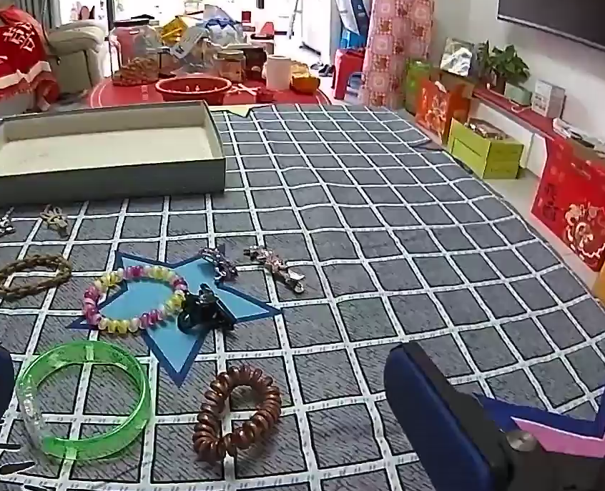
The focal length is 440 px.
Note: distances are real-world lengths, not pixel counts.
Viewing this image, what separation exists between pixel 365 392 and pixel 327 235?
0.164m

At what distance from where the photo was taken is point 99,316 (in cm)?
25.5

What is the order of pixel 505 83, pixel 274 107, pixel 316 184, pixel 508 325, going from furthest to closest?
pixel 505 83, pixel 274 107, pixel 316 184, pixel 508 325

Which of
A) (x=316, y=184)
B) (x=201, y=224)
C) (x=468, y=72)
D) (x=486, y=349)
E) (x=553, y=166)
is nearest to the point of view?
(x=486, y=349)

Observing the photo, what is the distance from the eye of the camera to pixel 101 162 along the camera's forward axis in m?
0.455

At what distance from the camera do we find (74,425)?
0.639 feet

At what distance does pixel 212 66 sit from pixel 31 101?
54.32 inches

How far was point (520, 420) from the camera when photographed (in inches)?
9.02

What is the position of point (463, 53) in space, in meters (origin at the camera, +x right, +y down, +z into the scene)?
(1.106, -1.189, 2.535)

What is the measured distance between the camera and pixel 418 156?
560mm

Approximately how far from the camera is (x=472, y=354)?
274mm

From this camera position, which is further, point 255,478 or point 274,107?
point 274,107

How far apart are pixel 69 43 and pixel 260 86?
5.506 feet

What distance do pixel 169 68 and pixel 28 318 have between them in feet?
4.290

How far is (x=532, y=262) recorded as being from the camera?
371 millimetres

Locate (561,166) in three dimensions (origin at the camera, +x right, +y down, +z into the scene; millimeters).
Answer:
(1059, -288, 1523)

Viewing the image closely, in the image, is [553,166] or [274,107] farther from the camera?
[553,166]

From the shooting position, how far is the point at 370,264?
349 mm

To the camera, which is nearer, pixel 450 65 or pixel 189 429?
pixel 189 429

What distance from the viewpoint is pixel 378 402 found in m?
0.236

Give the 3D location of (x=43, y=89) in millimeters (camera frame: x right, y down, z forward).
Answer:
(-1451, -905, 2089)

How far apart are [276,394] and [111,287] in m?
0.147

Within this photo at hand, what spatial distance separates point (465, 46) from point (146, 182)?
2.751 metres
